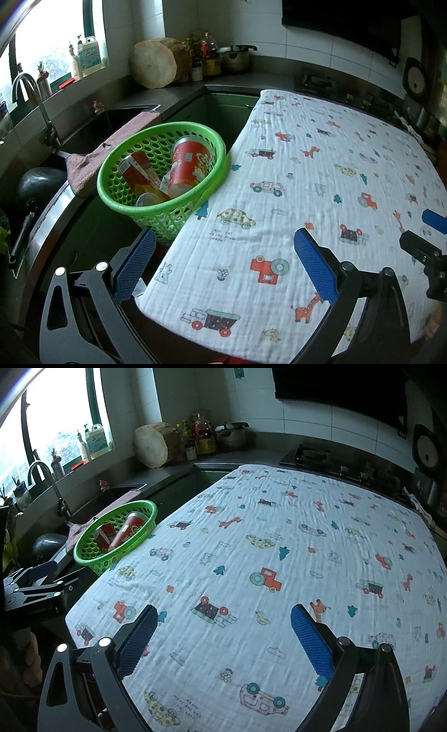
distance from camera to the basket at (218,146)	327 millimetres.
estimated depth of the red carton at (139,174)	327 millimetres.
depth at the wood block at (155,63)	696 millimetres.
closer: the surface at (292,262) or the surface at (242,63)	The surface at (292,262).
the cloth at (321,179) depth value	269 millimetres.
